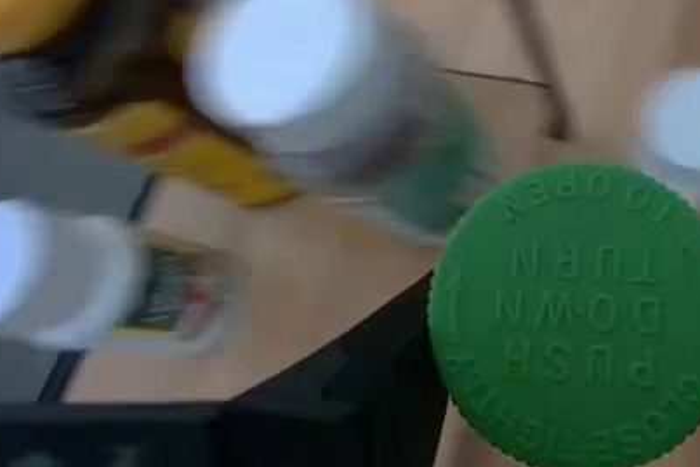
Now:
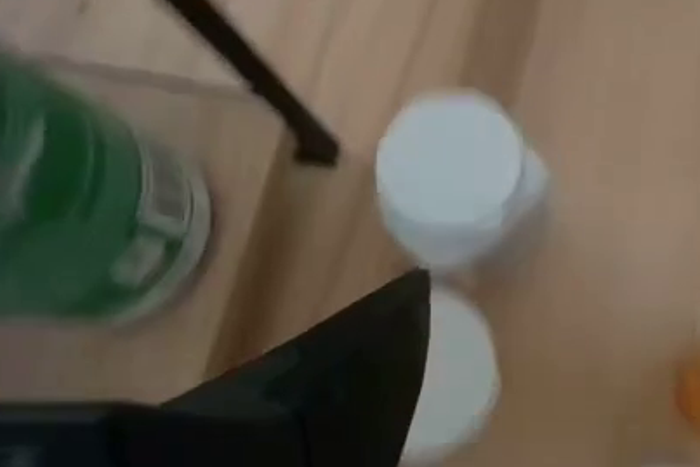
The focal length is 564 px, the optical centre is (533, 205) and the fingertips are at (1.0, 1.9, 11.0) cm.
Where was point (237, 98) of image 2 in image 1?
[510, 79]
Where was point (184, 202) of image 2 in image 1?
[493, 155]
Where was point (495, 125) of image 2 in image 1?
out of view
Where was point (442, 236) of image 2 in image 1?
out of view
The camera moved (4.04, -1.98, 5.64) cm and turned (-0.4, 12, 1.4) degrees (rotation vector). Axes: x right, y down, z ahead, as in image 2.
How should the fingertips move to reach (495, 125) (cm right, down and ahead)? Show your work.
In image 1: out of view, so can't triangulate
Depth ≈ 15.2 cm
Right of the camera = (x − centre x) × depth / focal length = (495 − 533) × 15.2 / 564 = -1.0 cm
Down from the camera = (y − centre y) × depth / focal length = (125 − 205) × 15.2 / 564 = -2.2 cm
From the fingertips = (right, down, depth) − fingertips = (-1.0, -2.2, 15.2) − (1.0, 1.9, 11.0) = (-2.0, -4.1, 4.2) cm
If I closed now, would that point be between the fingertips? no
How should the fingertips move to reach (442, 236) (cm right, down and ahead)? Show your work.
In image 1: out of view, so can't triangulate
Depth ≈ 15.2 cm
Right of the camera = (x − centre x) × depth / focal length = (442 − 533) × 15.2 / 564 = -2.5 cm
Down from the camera = (y − centre y) × depth / focal length = (236 − 205) × 15.2 / 564 = 0.8 cm
From the fingertips = (right, down, depth) − fingertips = (-2.5, 0.8, 15.2) − (1.0, 1.9, 11.0) = (-3.5, -1.1, 4.2) cm
If I closed now, would that point be between the fingertips? no
